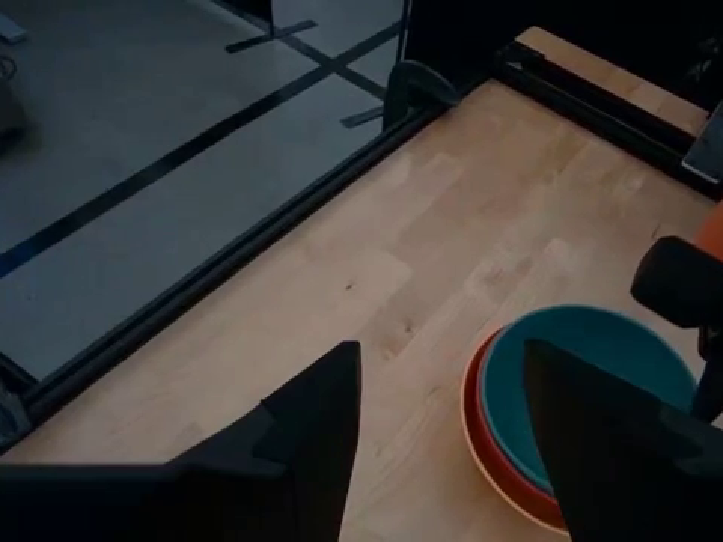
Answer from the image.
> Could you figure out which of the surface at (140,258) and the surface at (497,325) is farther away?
the surface at (140,258)
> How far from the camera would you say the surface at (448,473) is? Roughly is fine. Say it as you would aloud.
thirty-eight centimetres
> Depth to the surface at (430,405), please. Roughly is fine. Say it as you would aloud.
forty-one centimetres
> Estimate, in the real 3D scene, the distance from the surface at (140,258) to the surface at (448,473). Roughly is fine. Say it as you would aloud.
one hundred twenty-eight centimetres
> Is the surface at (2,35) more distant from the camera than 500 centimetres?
no
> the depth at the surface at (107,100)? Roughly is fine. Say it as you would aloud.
one hundred eighty-one centimetres
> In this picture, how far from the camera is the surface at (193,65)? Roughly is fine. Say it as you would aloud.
one hundred ninety-six centimetres
